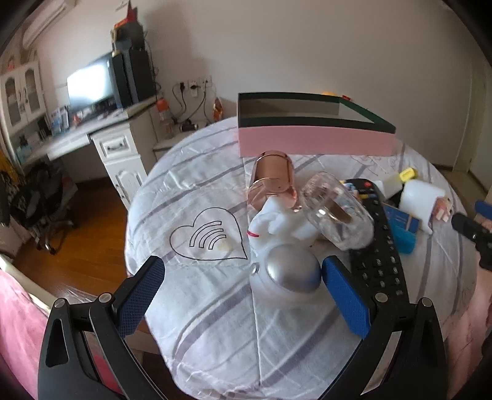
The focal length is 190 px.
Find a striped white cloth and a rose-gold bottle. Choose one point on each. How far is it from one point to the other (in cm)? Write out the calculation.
Striped white cloth: at (223, 345), depth ~ 9.5 cm
Rose-gold bottle: at (272, 177), depth ~ 16.5 cm
Difference in the image plane ~ 11.9 cm
Depth difference = 16.5 - 9.5 = 7.0 cm
Total distance = sqrt(difference in the image plane**2 + depth difference**2) = sqrt(11.9**2 + 7.0**2) = 13.8 cm
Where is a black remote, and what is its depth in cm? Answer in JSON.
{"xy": [376, 264], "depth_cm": 10.5}
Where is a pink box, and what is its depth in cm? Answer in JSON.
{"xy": [287, 122], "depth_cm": 23.9}
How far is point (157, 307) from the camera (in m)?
0.121
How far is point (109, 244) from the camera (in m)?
1.044
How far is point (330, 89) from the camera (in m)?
1.140
